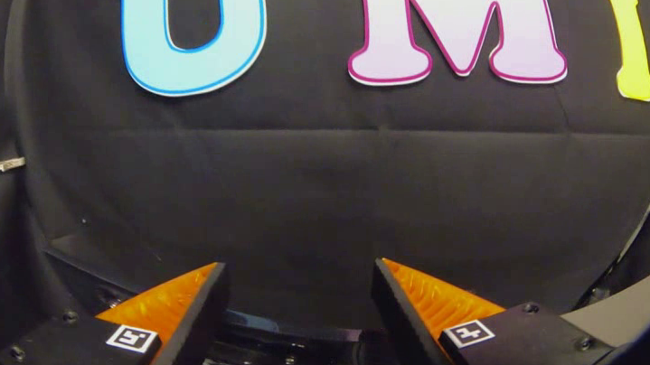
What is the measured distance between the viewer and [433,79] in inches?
14.08

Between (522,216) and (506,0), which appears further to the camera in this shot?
(522,216)

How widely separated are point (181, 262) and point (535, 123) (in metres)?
0.73

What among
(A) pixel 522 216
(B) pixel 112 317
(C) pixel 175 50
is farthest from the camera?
(A) pixel 522 216

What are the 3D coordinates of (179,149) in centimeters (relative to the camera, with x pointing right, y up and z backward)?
(-24.6, 5.9, -45.6)

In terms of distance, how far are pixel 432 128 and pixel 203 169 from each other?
366mm

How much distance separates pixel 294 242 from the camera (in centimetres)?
50.2

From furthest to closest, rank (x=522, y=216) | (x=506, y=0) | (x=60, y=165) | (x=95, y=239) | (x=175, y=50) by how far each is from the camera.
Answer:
(x=95, y=239)
(x=60, y=165)
(x=522, y=216)
(x=175, y=50)
(x=506, y=0)

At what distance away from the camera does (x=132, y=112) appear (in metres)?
0.44

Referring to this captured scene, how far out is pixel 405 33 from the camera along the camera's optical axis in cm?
33.4

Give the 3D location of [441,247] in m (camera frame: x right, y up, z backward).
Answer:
(0.197, -0.130, -0.465)

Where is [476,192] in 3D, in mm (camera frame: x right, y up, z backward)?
(235, -25, -418)

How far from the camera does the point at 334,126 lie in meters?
0.41

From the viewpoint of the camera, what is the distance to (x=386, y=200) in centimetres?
44.3

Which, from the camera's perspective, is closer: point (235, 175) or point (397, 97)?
point (397, 97)

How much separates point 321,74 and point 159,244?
0.52 metres

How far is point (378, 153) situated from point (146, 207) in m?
0.46

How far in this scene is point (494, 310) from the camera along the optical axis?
94 mm

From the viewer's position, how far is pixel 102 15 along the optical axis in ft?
1.18

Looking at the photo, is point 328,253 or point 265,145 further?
point 328,253

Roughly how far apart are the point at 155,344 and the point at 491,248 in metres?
0.53

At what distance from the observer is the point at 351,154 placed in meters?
0.42

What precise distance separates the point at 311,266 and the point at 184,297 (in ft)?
1.41
